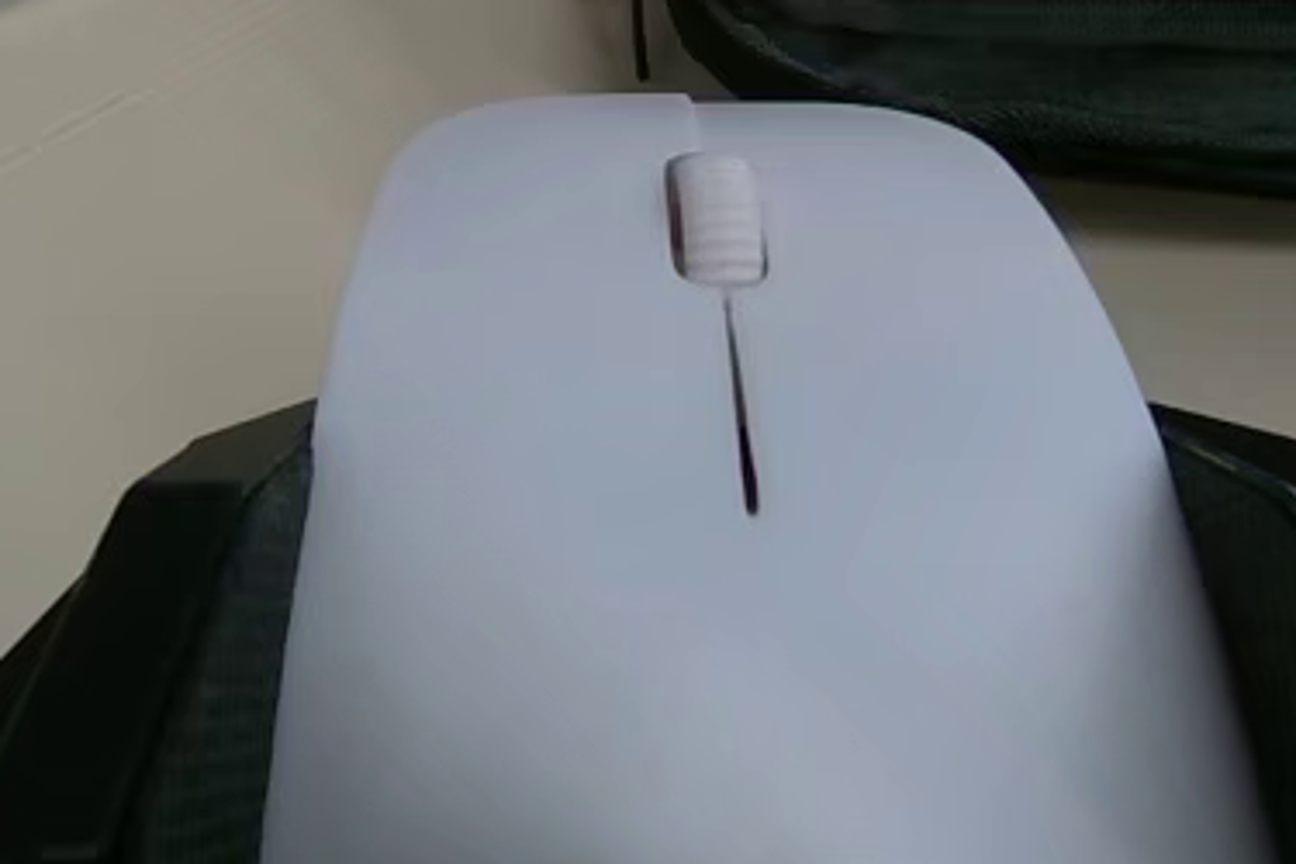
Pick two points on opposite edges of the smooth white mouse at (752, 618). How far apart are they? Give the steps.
True size ≈ 5.3 cm
Opposite edges: (295, 618), (1204, 618)
Size in pixels = 1204 - 295 = 909 px
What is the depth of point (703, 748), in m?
0.071
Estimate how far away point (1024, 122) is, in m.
0.216
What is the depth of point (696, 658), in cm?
7.4
